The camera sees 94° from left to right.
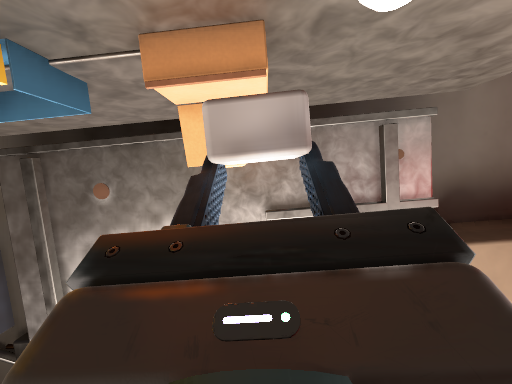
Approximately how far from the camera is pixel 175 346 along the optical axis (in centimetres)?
5.0

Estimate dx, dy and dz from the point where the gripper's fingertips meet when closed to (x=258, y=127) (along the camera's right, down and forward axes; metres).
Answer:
(-0.003, -0.007, -0.053)

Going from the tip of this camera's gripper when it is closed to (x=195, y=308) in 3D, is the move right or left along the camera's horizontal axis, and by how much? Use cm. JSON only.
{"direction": "left", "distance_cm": 1.8}

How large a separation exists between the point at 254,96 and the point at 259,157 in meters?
0.027

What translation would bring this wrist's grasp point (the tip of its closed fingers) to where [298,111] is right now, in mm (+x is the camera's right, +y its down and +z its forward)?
(15, -14, -54)

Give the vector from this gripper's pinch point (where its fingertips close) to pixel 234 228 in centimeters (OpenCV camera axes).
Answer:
(-1.1, 3.4, -8.5)

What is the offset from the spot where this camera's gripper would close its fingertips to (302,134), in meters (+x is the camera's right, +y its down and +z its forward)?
(0.017, -0.004, -0.053)

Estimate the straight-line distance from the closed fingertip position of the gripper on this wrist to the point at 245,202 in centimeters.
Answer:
94.2

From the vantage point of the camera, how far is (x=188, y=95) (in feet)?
1.217

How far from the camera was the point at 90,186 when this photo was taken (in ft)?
3.678

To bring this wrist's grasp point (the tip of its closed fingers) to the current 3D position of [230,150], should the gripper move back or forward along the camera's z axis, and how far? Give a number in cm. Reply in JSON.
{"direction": "back", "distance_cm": 5.1}

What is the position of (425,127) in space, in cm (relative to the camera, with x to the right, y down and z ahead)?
(73.2, -27.9, 103.8)

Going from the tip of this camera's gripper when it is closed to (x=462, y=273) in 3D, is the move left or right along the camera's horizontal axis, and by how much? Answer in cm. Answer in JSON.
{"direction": "right", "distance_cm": 4.4}

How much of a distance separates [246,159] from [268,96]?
30 millimetres

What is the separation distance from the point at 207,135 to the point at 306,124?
0.046m

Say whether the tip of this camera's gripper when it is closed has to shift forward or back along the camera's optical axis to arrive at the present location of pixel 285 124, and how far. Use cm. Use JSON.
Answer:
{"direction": "back", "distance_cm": 5.3}

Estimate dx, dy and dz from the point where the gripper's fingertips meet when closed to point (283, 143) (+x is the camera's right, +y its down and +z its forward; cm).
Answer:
(0.9, 0.0, -5.3)

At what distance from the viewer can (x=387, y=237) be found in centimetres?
6.7

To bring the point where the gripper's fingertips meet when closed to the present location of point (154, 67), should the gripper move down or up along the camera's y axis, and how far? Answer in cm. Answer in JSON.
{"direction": "up", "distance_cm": 13.5}

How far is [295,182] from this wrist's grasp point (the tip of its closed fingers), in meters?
0.936
